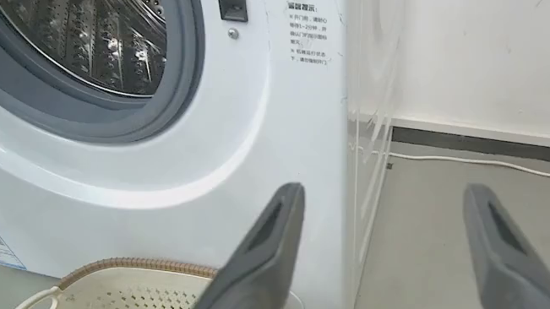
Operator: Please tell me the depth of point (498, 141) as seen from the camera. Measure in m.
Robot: Point (498, 141) sits about 0.86 m away.
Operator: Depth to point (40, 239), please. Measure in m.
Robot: Around 0.67 m.
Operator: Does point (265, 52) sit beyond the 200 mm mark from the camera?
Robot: Yes.
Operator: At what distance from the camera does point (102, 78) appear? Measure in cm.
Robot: 62 cm, roughly.
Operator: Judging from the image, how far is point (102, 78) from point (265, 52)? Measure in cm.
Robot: I get 33 cm.
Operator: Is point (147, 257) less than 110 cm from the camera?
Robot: Yes.
